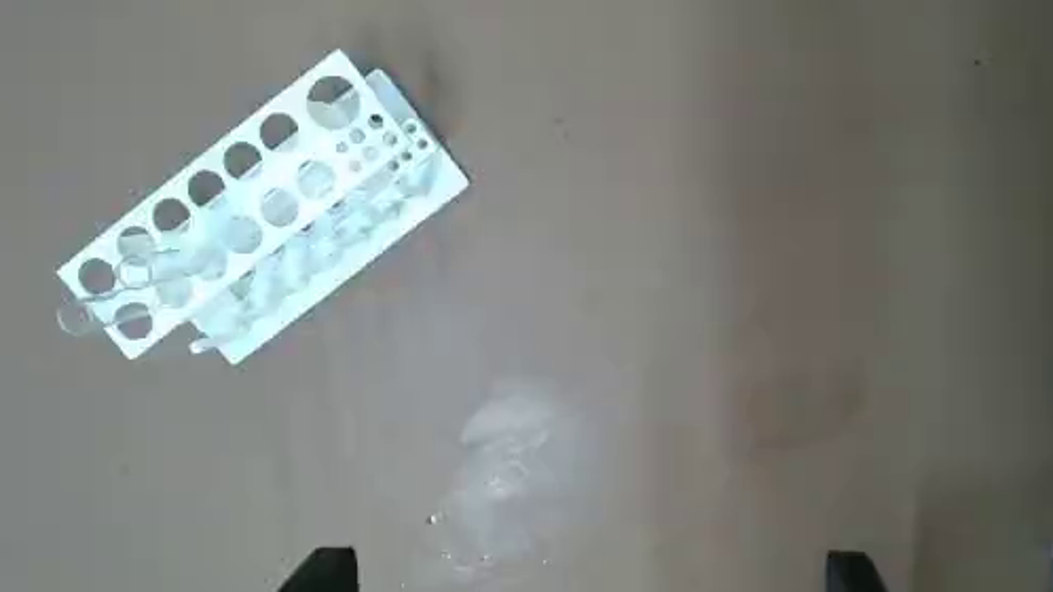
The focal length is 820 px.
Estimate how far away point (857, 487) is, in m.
0.621
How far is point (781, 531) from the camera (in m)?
0.626
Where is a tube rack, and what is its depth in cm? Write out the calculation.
Position in the image: (256, 208)
Edge pixels: (115, 341), (414, 109)
Apparent span = √((414 − 115)² + (341 − 109)²) = 378 px
Physical span ≈ 23.9 cm
Depth = focal length × physical span ÷ apparent span = 820 × 23.9 ÷ 378 = 51.8 cm
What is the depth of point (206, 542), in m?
0.621
